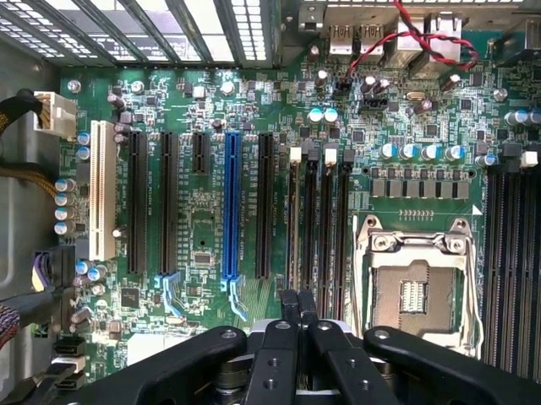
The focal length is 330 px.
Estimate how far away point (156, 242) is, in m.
0.213
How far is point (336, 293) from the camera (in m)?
0.209
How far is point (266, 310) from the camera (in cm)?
21.3
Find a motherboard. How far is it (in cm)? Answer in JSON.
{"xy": [232, 189], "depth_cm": 20.6}
